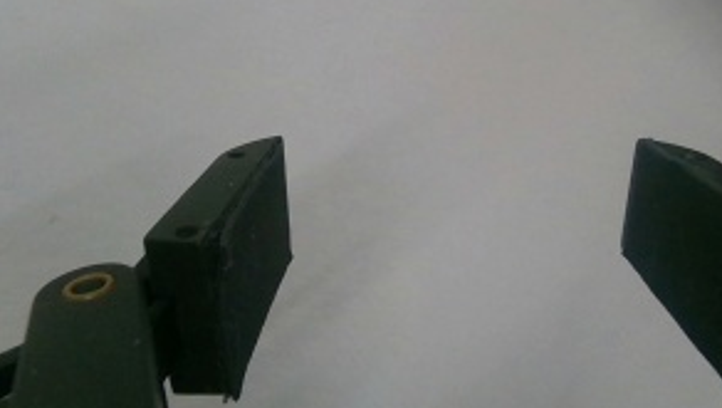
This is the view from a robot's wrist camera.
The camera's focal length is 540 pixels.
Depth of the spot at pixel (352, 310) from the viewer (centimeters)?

15.8 centimeters

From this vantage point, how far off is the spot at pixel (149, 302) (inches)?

2.9 inches

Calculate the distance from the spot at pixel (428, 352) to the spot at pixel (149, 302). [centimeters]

10.3 centimeters

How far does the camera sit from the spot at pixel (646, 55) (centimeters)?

25.0 centimeters

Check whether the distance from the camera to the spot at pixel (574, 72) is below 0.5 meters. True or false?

true

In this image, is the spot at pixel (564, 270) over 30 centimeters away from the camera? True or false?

false

